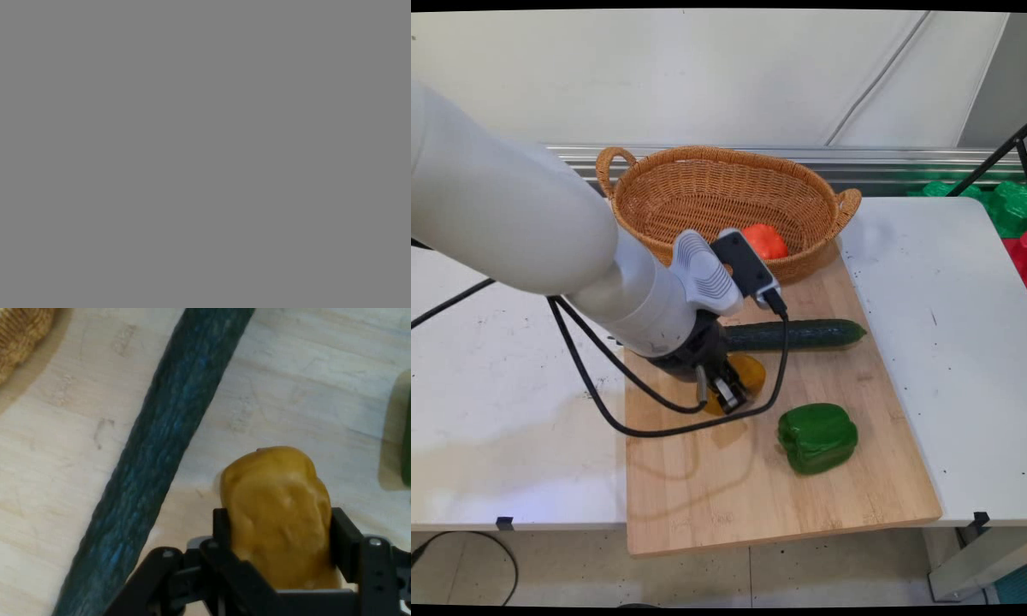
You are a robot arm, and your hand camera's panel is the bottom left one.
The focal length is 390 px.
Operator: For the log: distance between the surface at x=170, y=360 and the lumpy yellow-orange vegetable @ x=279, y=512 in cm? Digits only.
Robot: 12.3
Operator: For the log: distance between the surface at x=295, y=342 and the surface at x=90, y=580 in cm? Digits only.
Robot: 20.0
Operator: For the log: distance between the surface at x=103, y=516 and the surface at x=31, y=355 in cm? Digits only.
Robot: 14.2
